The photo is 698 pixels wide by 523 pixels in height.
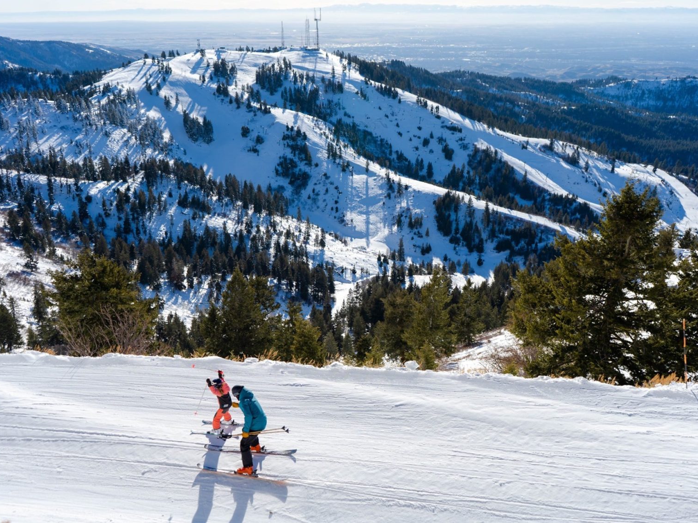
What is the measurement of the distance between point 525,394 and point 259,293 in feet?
78.9

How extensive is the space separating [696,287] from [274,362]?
19.0 metres

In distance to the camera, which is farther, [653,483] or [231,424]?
[231,424]

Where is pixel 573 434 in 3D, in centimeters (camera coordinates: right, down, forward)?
(522, 403, 939)

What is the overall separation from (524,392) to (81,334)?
2120 centimetres

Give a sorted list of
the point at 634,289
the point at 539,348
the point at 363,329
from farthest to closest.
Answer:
the point at 363,329
the point at 539,348
the point at 634,289

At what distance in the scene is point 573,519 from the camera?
286 inches

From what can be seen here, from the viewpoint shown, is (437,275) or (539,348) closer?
(539,348)

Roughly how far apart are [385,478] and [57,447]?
7428mm

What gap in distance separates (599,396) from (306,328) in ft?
60.5

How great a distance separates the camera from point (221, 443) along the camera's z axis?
950cm

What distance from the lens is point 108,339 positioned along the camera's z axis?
66.1ft

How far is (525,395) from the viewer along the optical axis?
1106cm

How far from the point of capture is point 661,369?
1410cm

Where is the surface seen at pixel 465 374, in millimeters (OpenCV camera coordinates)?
(3512, 3402, 12183)

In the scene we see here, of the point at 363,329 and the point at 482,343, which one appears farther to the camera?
the point at 363,329

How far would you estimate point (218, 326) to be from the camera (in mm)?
28853

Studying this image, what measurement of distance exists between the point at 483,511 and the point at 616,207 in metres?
11.3

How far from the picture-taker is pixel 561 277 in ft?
51.5

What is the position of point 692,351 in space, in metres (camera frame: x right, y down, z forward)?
(12.87, 3.39, 15.01)

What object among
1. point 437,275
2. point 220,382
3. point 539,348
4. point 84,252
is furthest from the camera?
point 437,275

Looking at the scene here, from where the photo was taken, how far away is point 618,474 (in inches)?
322

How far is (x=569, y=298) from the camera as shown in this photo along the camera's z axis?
49.4ft
